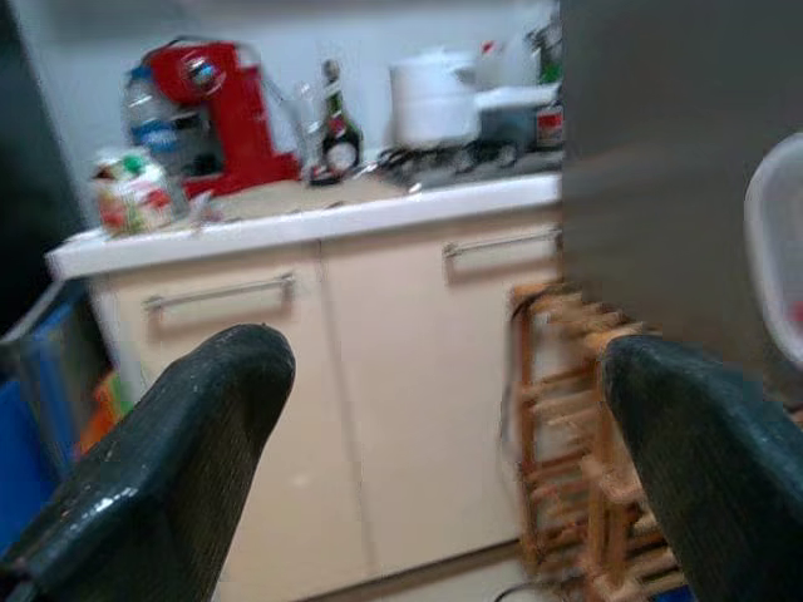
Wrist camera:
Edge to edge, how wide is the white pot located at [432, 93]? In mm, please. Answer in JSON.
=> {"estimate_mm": 159}
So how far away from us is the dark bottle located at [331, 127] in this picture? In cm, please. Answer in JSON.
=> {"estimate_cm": 103.0}
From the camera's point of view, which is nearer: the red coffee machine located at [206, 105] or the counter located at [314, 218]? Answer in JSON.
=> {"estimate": "counter"}
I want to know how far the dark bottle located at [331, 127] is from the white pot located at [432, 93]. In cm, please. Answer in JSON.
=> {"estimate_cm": 21.8}
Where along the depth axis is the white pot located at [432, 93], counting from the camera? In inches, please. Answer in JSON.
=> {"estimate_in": 37.2}
